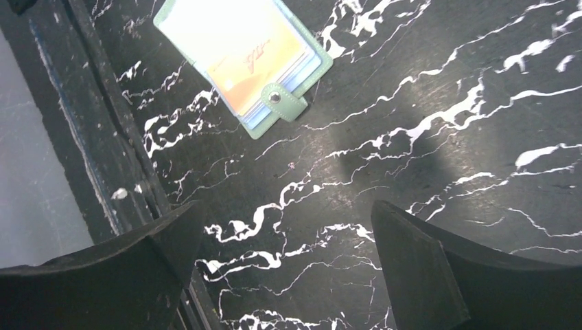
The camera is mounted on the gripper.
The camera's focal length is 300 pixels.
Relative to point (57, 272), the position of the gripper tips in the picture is higher.
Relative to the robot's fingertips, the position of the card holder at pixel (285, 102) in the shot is higher.
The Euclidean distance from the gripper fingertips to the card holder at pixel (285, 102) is 12.3 centimeters.
